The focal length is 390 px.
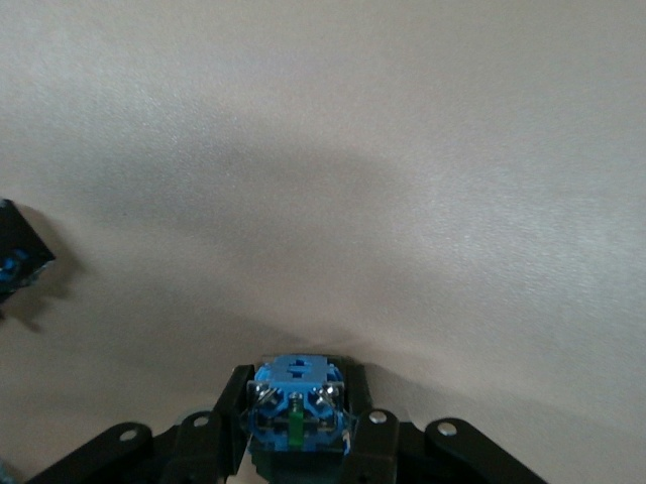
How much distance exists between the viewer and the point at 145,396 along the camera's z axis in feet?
0.556

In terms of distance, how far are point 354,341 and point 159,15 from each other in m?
0.152

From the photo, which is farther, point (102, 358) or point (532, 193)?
point (102, 358)

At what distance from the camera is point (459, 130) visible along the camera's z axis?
149 millimetres

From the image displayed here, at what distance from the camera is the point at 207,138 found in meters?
0.157

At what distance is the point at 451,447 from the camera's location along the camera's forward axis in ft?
0.329

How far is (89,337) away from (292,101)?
13.3 centimetres

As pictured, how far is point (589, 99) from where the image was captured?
0.144m

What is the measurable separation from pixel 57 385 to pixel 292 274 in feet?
0.390

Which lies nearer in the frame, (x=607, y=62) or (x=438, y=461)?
(x=438, y=461)

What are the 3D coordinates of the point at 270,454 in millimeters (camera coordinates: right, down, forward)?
(-18, 69, 128)

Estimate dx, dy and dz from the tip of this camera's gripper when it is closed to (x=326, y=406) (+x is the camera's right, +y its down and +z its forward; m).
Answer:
(0.011, -0.007, -0.037)

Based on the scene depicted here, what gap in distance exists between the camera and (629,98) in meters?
0.143

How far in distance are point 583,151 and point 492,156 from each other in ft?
0.111

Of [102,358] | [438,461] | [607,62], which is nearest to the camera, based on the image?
[438,461]

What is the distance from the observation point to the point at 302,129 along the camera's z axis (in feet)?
0.504

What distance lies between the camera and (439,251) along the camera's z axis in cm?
15.4

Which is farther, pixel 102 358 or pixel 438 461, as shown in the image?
pixel 102 358

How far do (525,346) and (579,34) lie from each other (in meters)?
0.119

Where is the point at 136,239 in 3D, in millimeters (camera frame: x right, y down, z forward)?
(-79, -2, 163)

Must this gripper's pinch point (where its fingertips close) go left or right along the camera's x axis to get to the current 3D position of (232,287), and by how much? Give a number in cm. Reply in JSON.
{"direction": "left", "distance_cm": 2.7}

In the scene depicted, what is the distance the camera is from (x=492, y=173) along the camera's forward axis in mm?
149

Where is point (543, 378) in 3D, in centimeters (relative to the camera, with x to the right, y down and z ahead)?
(8.7, 5.4, 15.5)

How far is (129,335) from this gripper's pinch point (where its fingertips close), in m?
0.076

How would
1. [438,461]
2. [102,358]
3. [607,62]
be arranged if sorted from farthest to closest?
[102,358]
[607,62]
[438,461]

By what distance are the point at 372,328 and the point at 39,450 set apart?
162 millimetres

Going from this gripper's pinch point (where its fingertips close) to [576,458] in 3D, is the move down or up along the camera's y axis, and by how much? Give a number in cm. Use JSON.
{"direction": "down", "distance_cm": 2.7}
